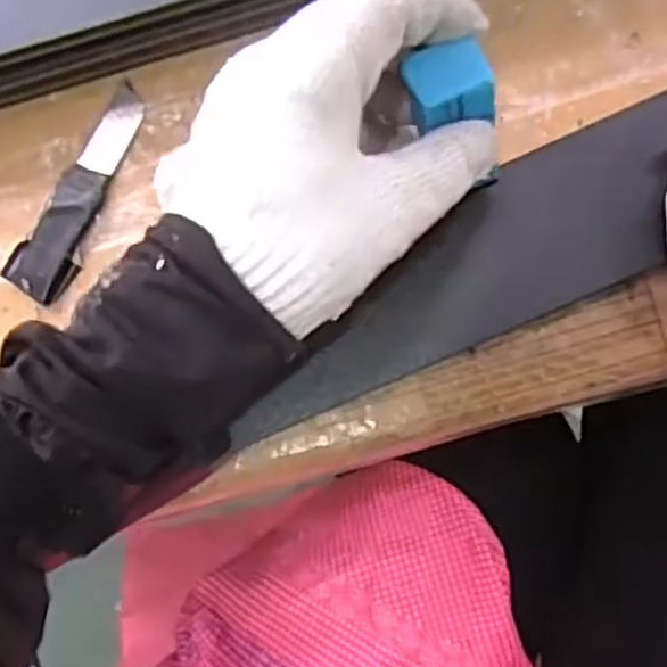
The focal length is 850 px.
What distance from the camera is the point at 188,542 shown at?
578mm

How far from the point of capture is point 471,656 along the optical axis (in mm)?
396

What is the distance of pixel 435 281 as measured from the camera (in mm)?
350

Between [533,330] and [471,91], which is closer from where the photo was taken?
[471,91]

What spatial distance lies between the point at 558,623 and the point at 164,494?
238 mm

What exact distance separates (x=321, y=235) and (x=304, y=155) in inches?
0.91

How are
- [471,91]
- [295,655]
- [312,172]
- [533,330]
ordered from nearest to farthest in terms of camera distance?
[312,172] < [471,91] < [533,330] < [295,655]

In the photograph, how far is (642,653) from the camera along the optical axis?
42.2 cm

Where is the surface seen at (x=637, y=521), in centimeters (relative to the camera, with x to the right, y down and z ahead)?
(15.7, 9.7, 44.0)

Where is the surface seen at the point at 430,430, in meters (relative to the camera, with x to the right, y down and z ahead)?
(0.039, 0.039, 0.346)

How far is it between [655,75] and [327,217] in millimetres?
176

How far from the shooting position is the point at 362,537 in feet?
1.361

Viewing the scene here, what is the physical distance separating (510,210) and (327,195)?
0.140 m

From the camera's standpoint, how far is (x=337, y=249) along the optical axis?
249mm

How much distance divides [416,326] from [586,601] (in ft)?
0.623

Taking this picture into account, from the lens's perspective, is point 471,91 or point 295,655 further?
point 295,655

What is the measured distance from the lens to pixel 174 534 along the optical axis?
0.581 metres

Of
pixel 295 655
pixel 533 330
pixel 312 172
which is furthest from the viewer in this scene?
pixel 295 655

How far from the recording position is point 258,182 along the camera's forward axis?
24.5cm

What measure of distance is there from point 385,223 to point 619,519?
10.28 inches

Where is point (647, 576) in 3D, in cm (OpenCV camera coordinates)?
(15.8, 12.3, 43.3)

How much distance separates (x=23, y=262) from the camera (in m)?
0.371

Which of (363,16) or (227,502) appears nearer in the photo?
(363,16)
